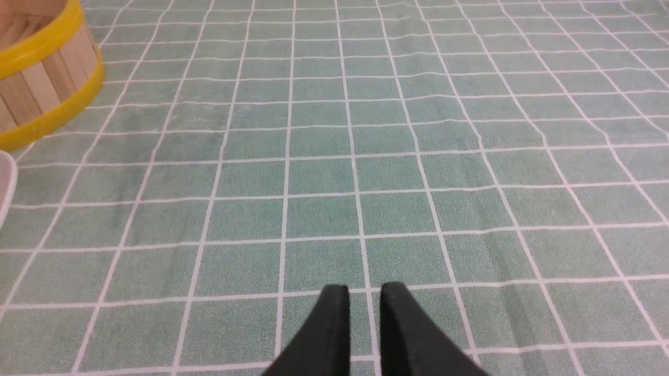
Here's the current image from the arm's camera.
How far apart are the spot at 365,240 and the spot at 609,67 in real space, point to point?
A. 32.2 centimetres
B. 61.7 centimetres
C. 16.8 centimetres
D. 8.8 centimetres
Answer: A
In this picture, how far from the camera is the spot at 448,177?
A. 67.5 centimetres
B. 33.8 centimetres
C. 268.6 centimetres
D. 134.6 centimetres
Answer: B
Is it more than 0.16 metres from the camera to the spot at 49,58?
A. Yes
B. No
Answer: A
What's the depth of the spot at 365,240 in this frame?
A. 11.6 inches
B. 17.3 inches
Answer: A
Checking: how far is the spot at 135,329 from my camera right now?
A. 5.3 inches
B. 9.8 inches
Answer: B
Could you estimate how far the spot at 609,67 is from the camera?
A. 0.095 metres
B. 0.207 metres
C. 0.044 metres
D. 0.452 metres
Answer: D
